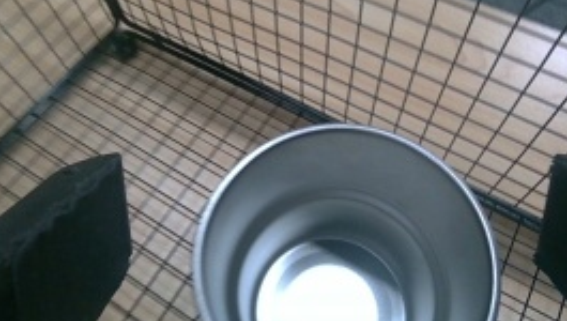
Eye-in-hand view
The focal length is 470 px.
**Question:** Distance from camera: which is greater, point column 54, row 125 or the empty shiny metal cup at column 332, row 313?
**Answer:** point column 54, row 125

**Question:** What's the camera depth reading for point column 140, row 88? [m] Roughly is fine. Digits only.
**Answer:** 0.26

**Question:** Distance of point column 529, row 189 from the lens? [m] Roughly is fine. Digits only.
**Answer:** 0.21

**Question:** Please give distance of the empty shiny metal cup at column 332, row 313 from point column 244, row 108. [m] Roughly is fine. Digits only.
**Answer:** 0.12

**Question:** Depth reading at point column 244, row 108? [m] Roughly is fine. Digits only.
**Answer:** 0.25

